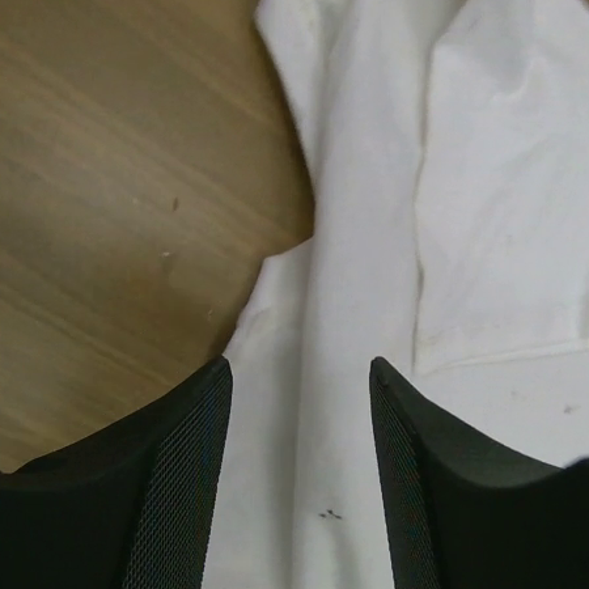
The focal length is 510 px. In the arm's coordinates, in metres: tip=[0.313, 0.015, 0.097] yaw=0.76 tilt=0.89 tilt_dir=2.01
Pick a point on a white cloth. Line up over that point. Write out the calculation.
White cloth: at (522, 178)
Where the gripper would land: (239, 341)
Offset right in the image ≈ 0.147 m
Offset up in the image ≈ 0.079 m
Image right, in the arm's axes = (cos(yaw), sin(yaw)) = (cos(0.76), sin(0.76)) = (0.725, 0.689)
Image up, in the arm's axes = (-sin(yaw), cos(yaw)) = (-0.689, 0.725)
Move = offset right × image right + offset up × image up = 0.147 × (0.725, 0.689) + 0.079 × (-0.689, 0.725) = (0.052, 0.159) m
New position = tip + move = (0.313, 0.015) + (0.052, 0.159) = (0.365, 0.174) m
Distance to move = √(0.052² + 0.159²) = 0.167 m
Already lined up (within 0.02 m)? 0.167 ≥ 0.02, so no
